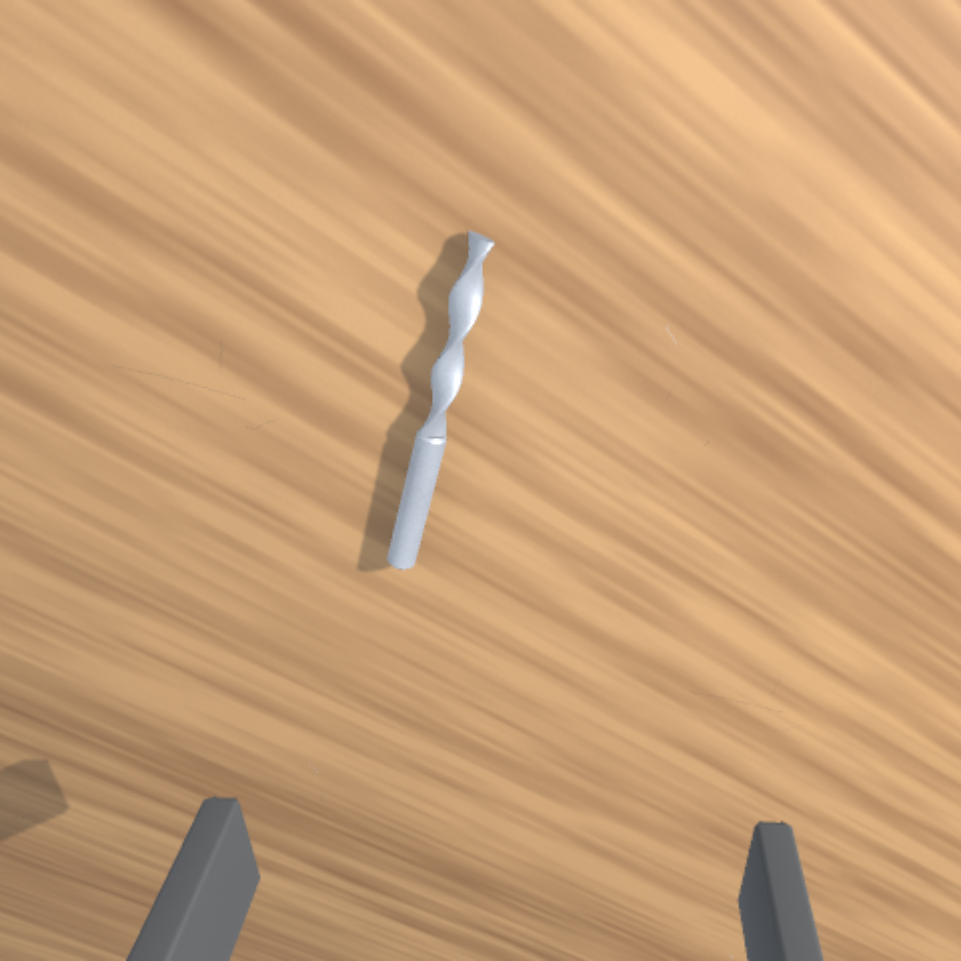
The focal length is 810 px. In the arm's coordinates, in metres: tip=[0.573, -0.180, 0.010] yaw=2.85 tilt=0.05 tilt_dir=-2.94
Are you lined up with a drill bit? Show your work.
Drill bit: pixel (443, 395)
Going straight down, the gripper lands at: (521, 502)
Error right in the image: about -0.018 m
Error up in the image: about 0.033 m
Image right, in the arm's axes = (cos(yaw), sin(yaw)) = (cos(2.85), sin(2.85)) = (-0.958, 0.287)
Image up, in the arm's axes = (-sin(yaw), cos(yaw)) = (-0.287, -0.958)
Move = error right * image right + error up * image up = -0.018 * (-0.958, 0.287) + 0.033 * (-0.287, -0.958) = (0.008, -0.037) m
New position = tip + move = (0.573, -0.180) + (0.008, -0.037) = (0.581, -0.217) m
Length of the move = sqrt(0.008^2 + (-0.037)^2) = 0.038 m
Lined up (within 0.02 m)? 0.038 >= 0.02, so no
